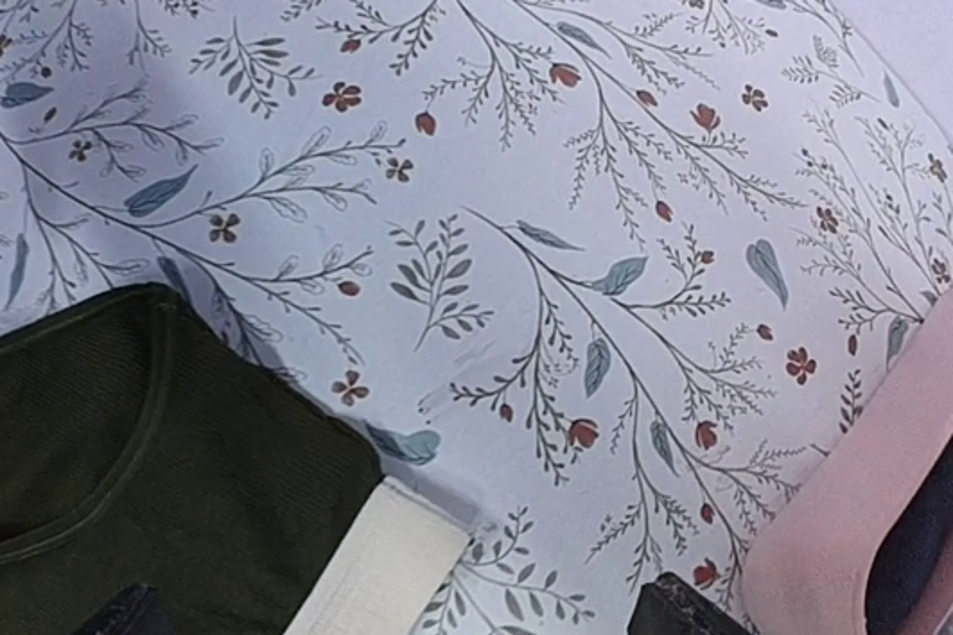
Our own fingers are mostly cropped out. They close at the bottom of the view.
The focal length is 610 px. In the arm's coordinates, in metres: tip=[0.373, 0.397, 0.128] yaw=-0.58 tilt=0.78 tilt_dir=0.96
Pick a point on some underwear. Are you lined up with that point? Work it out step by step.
Underwear: at (87, 508)
Where the gripper would land if lowered straight down: (394, 565)
Error right in the picture ≈ -0.114 m
Error up in the picture ≈ 0.016 m
Picture right, in the arm's axes = (cos(yaw), sin(yaw)) = (cos(-0.58), sin(-0.58)) = (0.836, -0.548)
Picture up, in the arm's axes = (-sin(yaw), cos(yaw)) = (0.548, 0.836)
Move = error right × picture right + error up × picture up = -0.114 × (0.836, -0.548) + 0.016 × (0.548, 0.836) = (-0.087, 0.076) m
Goal = tip + move = (0.373, 0.397) + (-0.087, 0.076) = (0.286, 0.473) m
Distance to move = √((-0.087)² + 0.076²) = 0.116 m
Lined up (within 0.02 m)? 0.116 ≥ 0.02, so no
